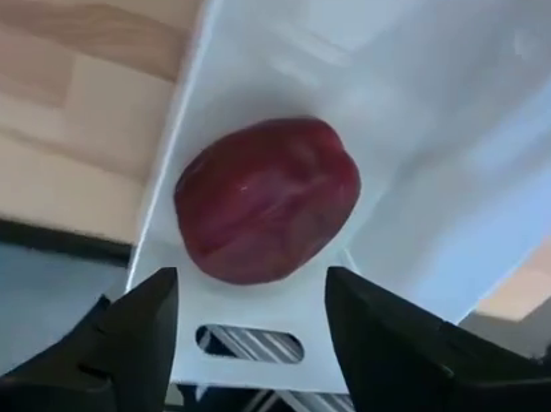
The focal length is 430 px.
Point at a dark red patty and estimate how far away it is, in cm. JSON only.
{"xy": [266, 200], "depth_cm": 17.7}
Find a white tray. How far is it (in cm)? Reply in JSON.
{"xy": [437, 140], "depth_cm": 21.3}
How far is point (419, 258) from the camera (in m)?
0.219
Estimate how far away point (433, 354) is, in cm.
6.4
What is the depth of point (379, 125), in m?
0.210
